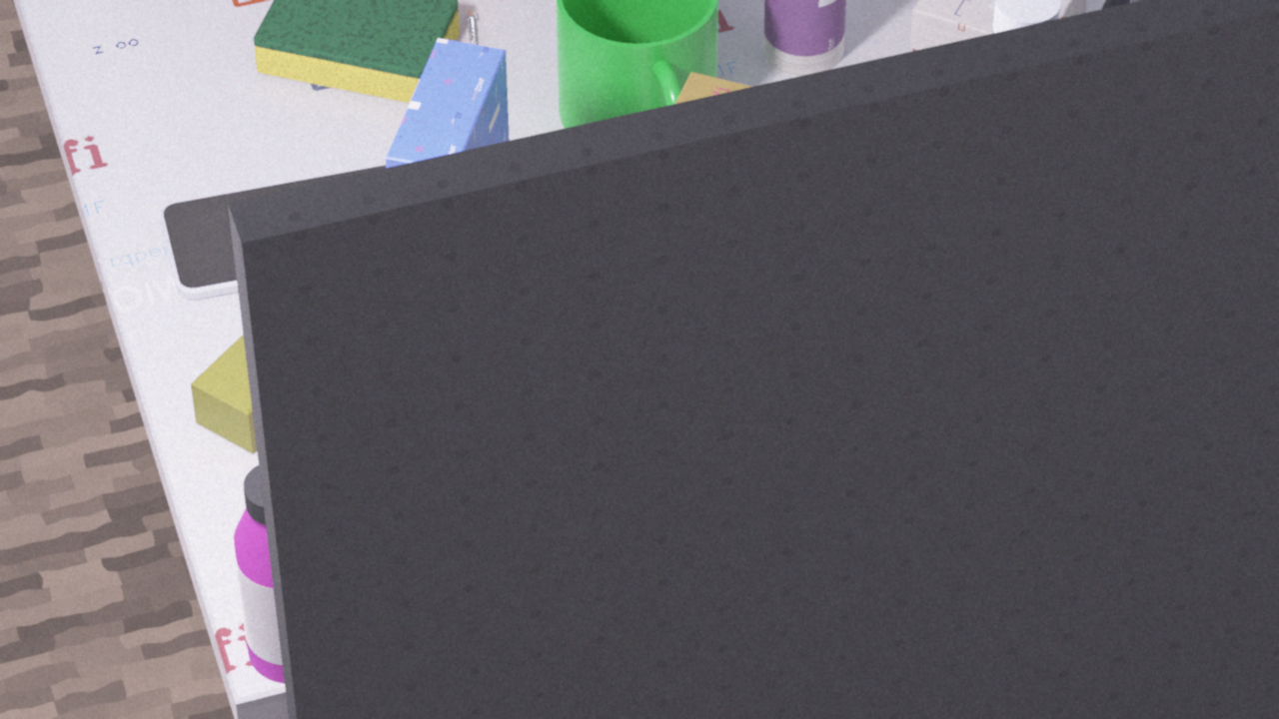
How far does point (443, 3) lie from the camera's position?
2.10 metres

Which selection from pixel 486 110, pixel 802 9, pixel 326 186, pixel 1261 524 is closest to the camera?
pixel 326 186

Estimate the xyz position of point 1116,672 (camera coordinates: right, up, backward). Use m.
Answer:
(0.204, -0.134, -1.562)

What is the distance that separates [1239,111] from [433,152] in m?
0.58

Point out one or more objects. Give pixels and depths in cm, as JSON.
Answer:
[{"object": "bolt", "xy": [471, 23], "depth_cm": 212.5}, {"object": "mug", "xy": [627, 68], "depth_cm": 200.2}]

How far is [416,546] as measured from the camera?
4.458 feet

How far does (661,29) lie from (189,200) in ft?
0.95

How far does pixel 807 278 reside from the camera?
132.0 centimetres

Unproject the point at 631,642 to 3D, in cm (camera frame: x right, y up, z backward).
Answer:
(-0.3, -11.1, -144.1)

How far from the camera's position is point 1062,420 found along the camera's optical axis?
1.43m

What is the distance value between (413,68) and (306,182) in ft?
0.31

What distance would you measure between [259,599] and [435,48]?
0.995ft

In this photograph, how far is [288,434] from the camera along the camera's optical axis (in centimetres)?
129.3

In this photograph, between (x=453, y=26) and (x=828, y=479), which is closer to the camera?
(x=828, y=479)

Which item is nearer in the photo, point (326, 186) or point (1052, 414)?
point (326, 186)

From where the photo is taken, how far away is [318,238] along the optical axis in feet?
4.03

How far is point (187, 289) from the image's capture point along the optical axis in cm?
197.5

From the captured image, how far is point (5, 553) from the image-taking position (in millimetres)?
2831
